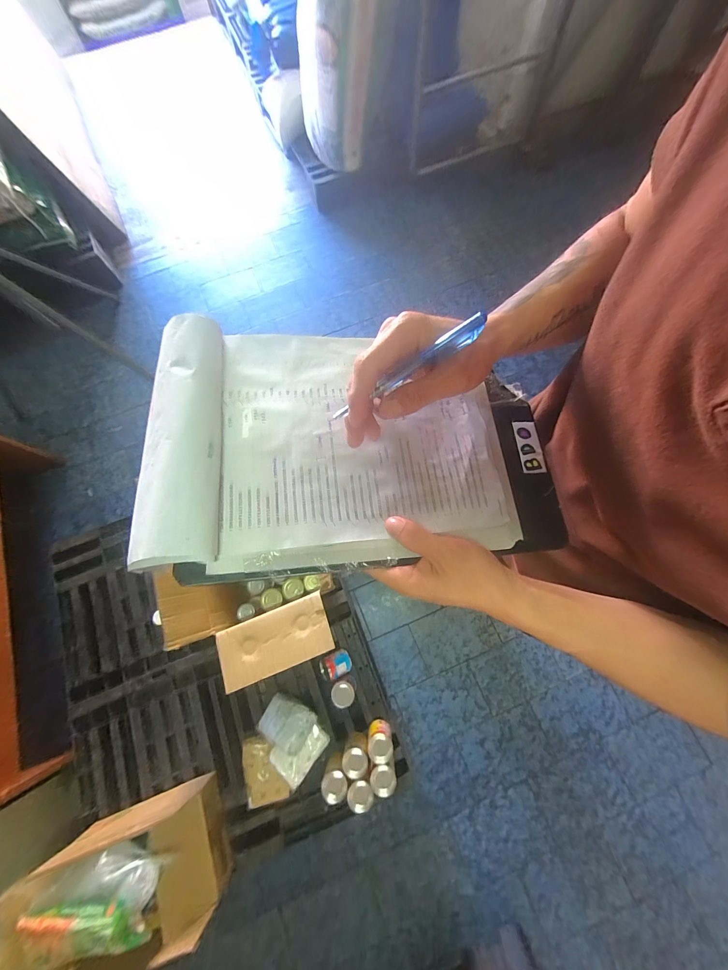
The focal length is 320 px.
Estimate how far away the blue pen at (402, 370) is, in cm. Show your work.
Opposite edges: (332, 421), (486, 318)
Physical size across the line of sight ~ 14.1 cm
Size in the image = sqrt((486 - 332)**2 + (421 - 318)**2) = 185 px
Depth = focal length * physical size / size in the image = 320 * 14.1 / 185 = 24.4 cm
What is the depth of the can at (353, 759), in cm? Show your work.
Opposite edges: (354, 733), (359, 780)
Physical size across the line of sight ~ 14.4 cm
Size in the image = sqrt((359 - 354)**2 + (780 - 733)**2) = 47 px
Depth = focal length * physical size / size in the image = 320 * 14.4 / 47 = 98.0 cm
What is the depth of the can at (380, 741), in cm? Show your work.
Opposite edges: (380, 719), (380, 764)
Physical size across the line of sight ~ 14.0 cm
Size in the image = 764 - 719 = 45 px
Depth = focal length * physical size / size in the image = 320 * 14.0 / 45 = 99.6 cm
